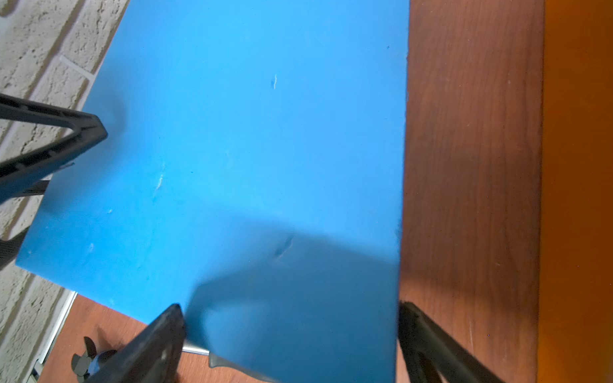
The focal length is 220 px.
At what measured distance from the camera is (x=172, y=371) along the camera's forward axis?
3.30 inches

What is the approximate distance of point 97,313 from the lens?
0.265 m

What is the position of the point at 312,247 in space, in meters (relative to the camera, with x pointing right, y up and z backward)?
(0.002, -0.022, -0.092)

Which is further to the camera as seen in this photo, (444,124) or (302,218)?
(444,124)

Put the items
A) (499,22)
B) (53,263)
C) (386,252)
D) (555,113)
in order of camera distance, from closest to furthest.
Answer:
(386,252) < (53,263) < (555,113) < (499,22)

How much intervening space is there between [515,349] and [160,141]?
0.247 metres

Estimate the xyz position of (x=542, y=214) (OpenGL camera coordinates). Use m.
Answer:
(0.161, -0.014, -0.161)

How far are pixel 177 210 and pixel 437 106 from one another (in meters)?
0.222

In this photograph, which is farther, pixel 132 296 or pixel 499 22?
pixel 499 22

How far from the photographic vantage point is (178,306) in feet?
0.301

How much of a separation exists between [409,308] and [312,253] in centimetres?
4.6

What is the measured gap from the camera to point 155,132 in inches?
5.08

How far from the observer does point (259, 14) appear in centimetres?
13.4

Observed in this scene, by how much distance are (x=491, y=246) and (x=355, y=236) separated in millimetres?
135

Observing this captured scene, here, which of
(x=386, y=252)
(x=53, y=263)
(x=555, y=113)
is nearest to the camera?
(x=386, y=252)

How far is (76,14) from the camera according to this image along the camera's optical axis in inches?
12.48

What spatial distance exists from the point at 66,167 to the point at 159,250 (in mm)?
101

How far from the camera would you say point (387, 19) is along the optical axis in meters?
0.115

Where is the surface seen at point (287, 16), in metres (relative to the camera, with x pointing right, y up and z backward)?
(-0.011, 0.094, -0.128)

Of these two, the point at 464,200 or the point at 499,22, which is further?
the point at 499,22

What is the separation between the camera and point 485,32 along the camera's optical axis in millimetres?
215

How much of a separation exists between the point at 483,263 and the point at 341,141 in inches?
5.57

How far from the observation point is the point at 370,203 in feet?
0.304
